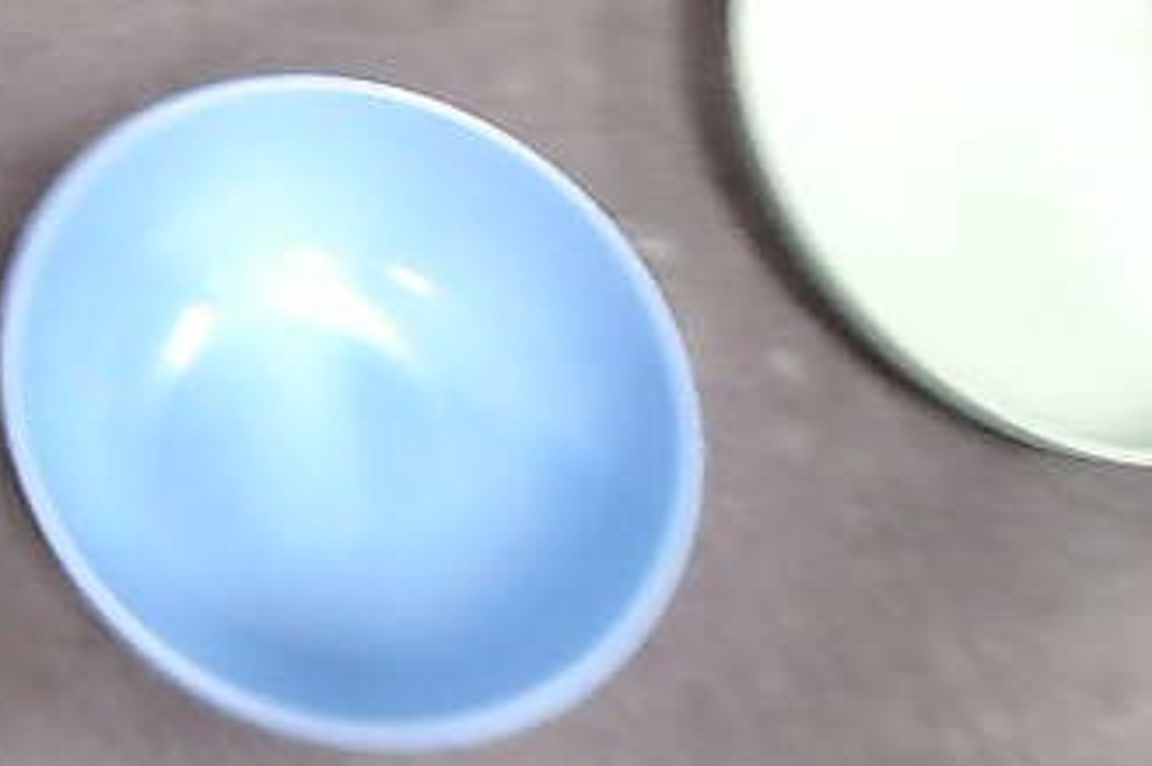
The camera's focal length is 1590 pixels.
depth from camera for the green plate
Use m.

0.466 m

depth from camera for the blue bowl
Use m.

0.349 m

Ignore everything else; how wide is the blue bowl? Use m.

0.139 m

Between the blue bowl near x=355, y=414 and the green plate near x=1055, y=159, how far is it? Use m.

0.241 m

